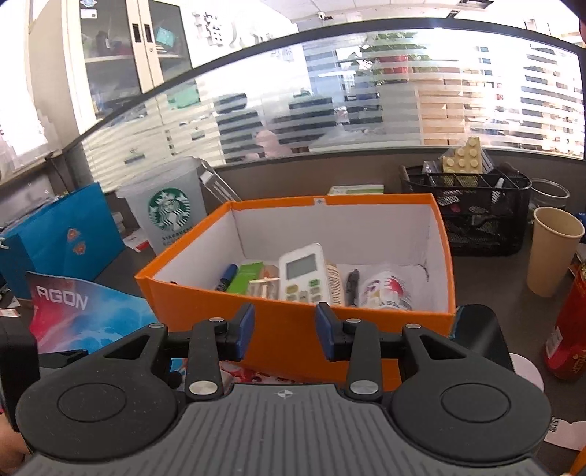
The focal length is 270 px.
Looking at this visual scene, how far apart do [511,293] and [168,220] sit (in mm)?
499

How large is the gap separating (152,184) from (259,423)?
0.40 m

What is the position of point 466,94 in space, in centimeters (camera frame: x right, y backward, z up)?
(28.6, -30.7, 23.1)

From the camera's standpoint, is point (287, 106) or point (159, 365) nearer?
point (159, 365)

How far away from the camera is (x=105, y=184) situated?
28.88 inches

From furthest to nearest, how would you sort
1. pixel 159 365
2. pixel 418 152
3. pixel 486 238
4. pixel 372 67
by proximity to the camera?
1. pixel 418 152
2. pixel 372 67
3. pixel 486 238
4. pixel 159 365

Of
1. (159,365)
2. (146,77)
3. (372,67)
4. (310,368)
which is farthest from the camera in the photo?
(146,77)

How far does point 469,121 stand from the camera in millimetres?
326

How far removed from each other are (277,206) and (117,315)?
1.006 ft

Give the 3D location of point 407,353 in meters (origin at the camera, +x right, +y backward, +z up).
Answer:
(0.039, -0.074, -0.034)

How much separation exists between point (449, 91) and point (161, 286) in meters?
0.47

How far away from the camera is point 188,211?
0.43 meters

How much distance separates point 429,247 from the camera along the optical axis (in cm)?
28.9

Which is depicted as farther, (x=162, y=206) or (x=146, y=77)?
(x=146, y=77)

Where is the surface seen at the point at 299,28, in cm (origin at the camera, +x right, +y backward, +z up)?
(28.7, -353.7, 360.4)

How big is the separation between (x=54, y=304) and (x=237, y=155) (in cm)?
48.0

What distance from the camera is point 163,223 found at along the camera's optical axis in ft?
1.35

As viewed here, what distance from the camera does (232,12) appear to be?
202.4cm

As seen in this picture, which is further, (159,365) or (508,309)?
(508,309)

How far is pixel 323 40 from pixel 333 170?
22.5 centimetres

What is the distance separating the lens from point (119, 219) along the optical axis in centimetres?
74.1

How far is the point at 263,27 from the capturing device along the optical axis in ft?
8.78

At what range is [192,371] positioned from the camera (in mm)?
63
